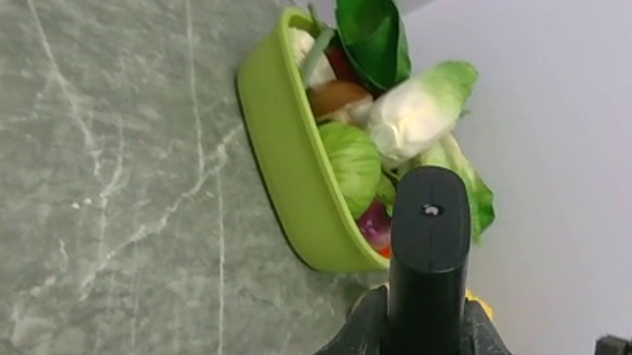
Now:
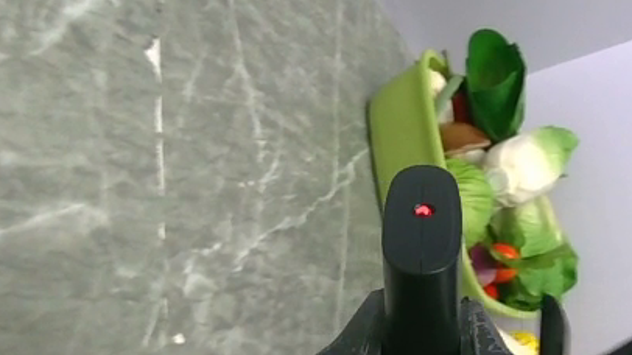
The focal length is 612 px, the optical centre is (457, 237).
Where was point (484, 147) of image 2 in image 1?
[367, 102]
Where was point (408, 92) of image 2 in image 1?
[272, 59]
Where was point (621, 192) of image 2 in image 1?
[530, 118]
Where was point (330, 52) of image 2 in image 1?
[178, 27]
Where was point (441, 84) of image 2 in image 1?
[308, 43]
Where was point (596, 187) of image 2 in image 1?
[505, 117]
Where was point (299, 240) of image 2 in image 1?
[161, 246]
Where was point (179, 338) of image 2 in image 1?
out of view
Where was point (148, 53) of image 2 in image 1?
out of view
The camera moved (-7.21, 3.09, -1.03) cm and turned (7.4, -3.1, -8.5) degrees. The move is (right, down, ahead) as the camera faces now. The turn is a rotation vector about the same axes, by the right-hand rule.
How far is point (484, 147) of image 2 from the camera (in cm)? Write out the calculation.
In image 1: (367, 102)
Lens distortion: small
With the camera's turn undone = (367, 102) rotated by (-7.4, 3.1, 8.5) degrees = (417, 174)
Parallax in x = 417 - 484 = -67 px
Pixels from centre = 417 - 457 = -40 px
Depth = (focal length * move right - pixels from centre * move ahead) / parallax = (612 * (-7.21) - (-40) * (-1.03)) / (-67) = (-4412.52 - 41.2) / (-67) = -4453.72 / (-67) = 66.5 cm
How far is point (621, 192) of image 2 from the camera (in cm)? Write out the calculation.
In image 1: (530, 118)
Lens distortion: small
With the camera's turn undone = (530, 118) rotated by (-7.4, 3.1, 8.5) degrees = (573, 212)
Parallax in x = 573 - 621 = -48 px
Pixels from centre = 573 - 457 = 116 px
Depth = (focal length * move right - pixels from centre * move ahead) / parallax = (612 * (-7.21) - 116 * (-1.03)) / (-48) = (-4412.52 - (-119.48)) / (-48) = -4293.04 / (-48) = 89.4 cm
